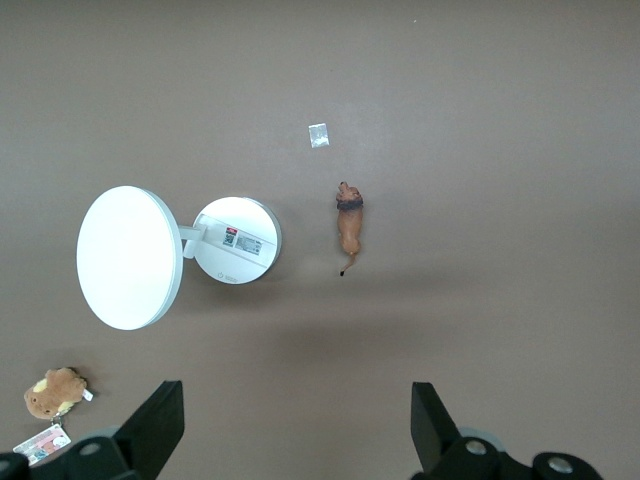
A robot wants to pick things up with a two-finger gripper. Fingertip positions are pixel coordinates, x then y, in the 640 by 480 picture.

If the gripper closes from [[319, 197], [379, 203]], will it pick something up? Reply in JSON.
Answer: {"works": true}

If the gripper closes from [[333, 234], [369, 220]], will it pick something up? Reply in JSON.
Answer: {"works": true}

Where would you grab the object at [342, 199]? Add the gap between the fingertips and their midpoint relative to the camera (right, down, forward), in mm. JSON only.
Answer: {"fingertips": [[329, 219], [370, 218]], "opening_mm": 52, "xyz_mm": [34, -33, 500]}

